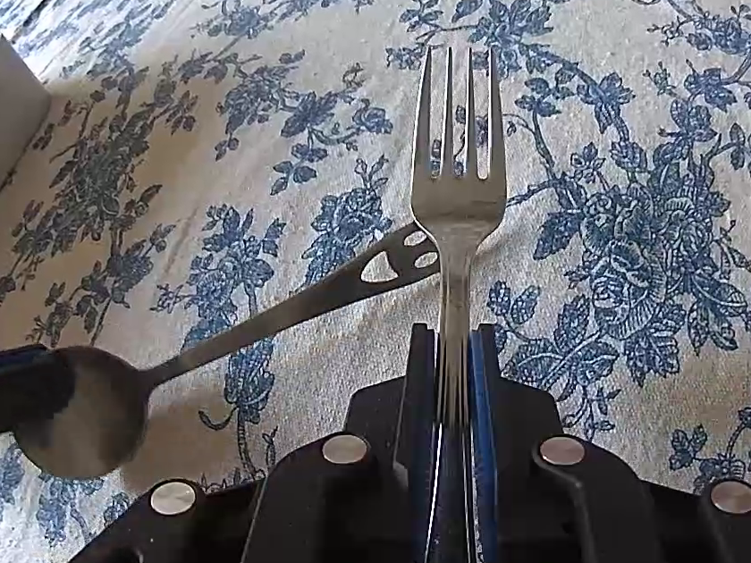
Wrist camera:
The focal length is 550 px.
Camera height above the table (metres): 0.141
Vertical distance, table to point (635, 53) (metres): 0.000
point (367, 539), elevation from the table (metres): 0.064
